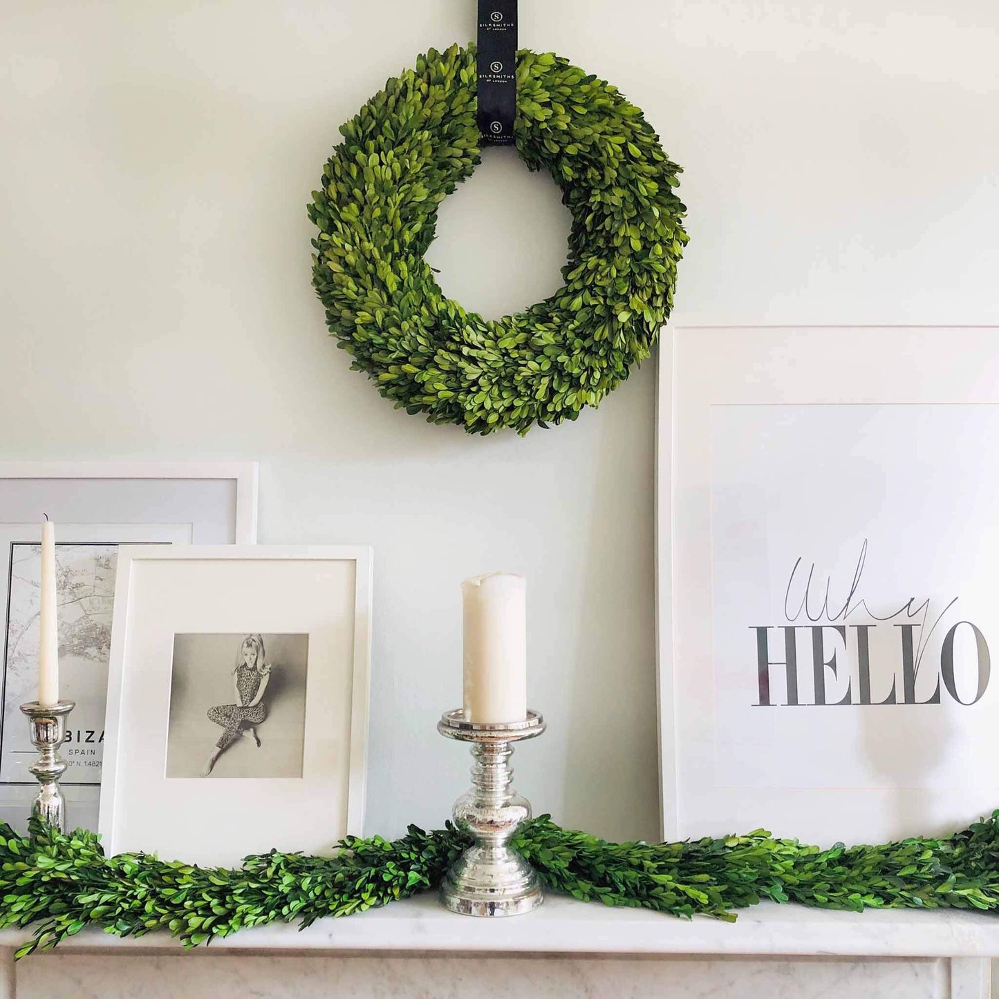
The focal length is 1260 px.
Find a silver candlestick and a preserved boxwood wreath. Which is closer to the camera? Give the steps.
Silver candlestick: pixel (491, 822), depth ≈ 124.7 cm
Preserved boxwood wreath: pixel (405, 220), depth ≈ 138.5 cm
Compare the depths: 124.7 < 138.5
Closer: silver candlestick
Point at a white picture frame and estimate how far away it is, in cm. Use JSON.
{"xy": [151, 687], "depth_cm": 134.8}
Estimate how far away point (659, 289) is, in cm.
136.5
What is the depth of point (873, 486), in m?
1.39
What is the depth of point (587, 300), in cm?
135.9
